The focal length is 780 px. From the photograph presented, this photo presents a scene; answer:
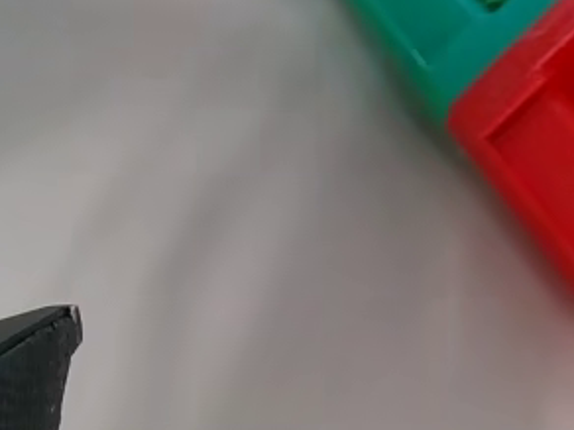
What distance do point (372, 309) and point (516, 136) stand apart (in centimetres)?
5.8

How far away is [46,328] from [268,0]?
21.4 centimetres

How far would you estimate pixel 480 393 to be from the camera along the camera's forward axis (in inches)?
7.30

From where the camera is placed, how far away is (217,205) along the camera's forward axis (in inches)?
8.73

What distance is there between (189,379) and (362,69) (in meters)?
0.128

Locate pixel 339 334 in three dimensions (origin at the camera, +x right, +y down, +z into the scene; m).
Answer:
(0.013, 0.031, 0.195)

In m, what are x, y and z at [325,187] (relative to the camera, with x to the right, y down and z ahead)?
(0.011, -0.008, 0.228)

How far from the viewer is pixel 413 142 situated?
242 mm

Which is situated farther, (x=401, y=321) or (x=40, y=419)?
(x=401, y=321)

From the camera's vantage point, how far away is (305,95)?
253 millimetres

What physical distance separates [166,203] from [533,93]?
103 millimetres

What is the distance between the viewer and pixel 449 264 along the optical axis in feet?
0.694

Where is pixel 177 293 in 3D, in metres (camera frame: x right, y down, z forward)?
(-0.028, 0.021, 0.201)

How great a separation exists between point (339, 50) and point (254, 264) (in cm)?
9.6

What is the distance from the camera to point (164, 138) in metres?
0.237

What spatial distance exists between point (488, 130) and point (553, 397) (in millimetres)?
70

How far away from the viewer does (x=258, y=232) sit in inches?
8.50

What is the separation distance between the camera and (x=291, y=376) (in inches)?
7.36

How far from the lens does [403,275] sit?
0.208 meters
